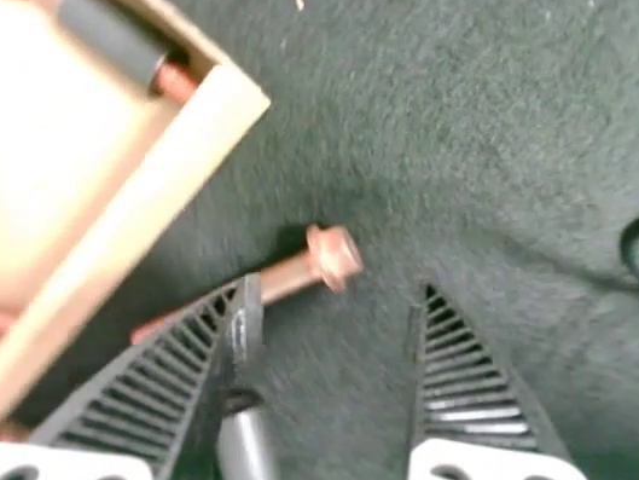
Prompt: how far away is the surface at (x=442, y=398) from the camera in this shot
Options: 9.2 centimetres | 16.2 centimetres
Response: 9.2 centimetres

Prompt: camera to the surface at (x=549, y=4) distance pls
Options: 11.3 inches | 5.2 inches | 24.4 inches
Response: 5.2 inches

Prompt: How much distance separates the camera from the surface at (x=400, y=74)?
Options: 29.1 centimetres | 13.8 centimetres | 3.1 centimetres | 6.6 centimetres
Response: 13.8 centimetres

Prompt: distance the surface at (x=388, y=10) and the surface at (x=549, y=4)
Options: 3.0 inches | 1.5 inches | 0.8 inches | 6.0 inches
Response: 1.5 inches

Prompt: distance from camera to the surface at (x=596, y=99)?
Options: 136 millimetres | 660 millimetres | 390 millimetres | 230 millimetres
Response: 136 millimetres

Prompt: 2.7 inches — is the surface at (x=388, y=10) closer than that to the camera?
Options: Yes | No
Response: No

